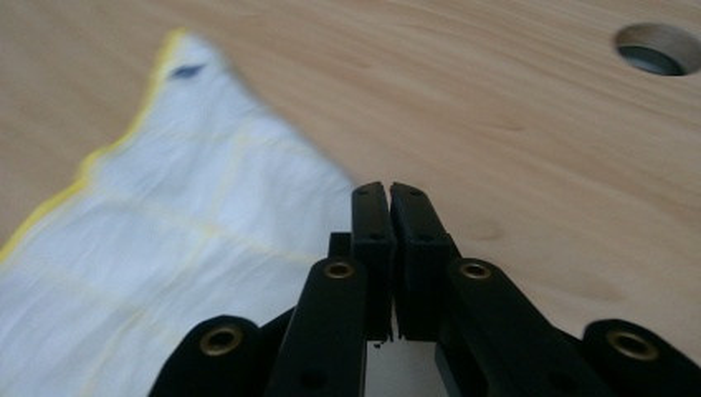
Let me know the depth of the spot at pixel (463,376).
Approximately 67 millimeters
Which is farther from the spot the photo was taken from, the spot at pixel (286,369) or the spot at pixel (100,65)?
The spot at pixel (100,65)
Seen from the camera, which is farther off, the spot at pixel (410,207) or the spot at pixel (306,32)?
The spot at pixel (306,32)
